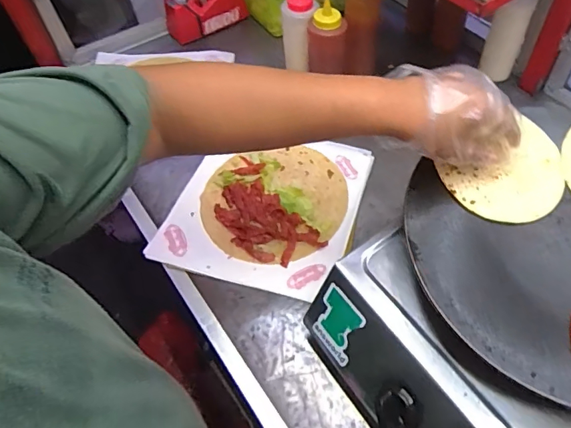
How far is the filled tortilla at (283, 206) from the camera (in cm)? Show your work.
Endpoints: (200, 206), (347, 206)
Physical span ≈ 21.2 cm
Apparent span = 347 − 200 = 147 px
Focal length ≈ 460 px
Depth = focal length × physical span / apparent span = 460 × 21.2 / 147 = 66.3 cm
